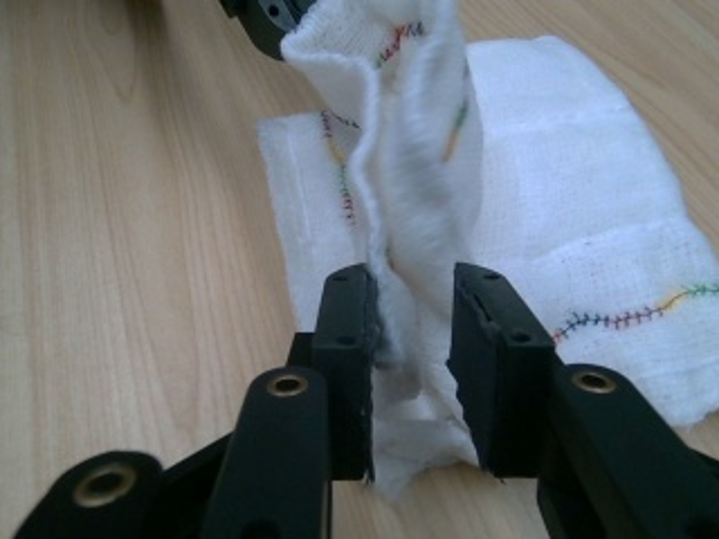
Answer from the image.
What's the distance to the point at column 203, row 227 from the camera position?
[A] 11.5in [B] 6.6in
[B] 6.6in
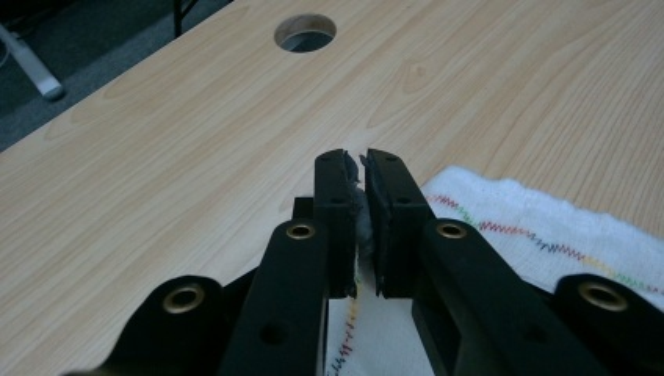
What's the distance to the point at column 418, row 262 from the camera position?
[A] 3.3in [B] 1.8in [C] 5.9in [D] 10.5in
[A] 3.3in
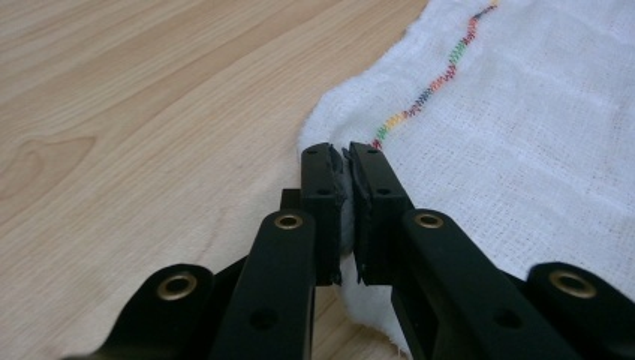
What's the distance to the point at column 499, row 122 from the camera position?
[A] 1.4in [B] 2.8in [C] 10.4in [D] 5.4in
[D] 5.4in
